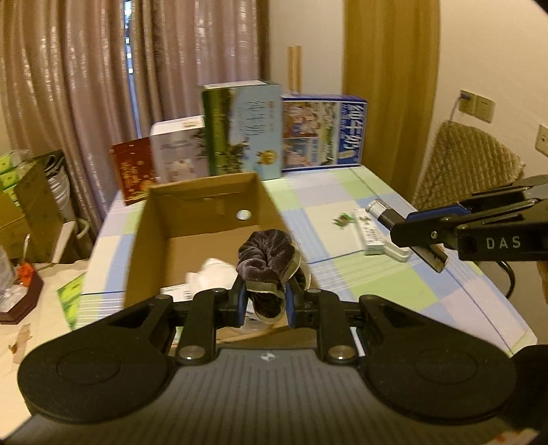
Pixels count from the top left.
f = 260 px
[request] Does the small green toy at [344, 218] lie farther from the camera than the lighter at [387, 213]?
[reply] yep
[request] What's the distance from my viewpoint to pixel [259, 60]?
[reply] 133.1 cm
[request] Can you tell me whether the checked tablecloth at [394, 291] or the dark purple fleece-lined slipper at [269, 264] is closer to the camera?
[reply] the dark purple fleece-lined slipper
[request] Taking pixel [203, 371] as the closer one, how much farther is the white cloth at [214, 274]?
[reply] 33.0 cm
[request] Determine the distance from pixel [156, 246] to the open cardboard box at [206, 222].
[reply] 12.0 cm
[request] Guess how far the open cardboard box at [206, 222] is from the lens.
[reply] 51.7 cm
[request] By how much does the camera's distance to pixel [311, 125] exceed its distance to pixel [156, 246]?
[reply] 26.7 cm
